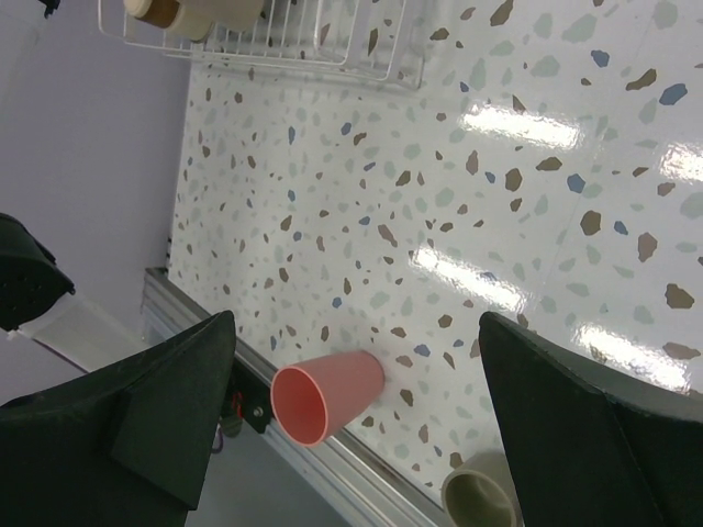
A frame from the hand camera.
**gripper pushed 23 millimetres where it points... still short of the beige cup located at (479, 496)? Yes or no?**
no

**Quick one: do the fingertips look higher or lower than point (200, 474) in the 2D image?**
higher

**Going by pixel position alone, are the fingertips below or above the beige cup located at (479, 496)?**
above

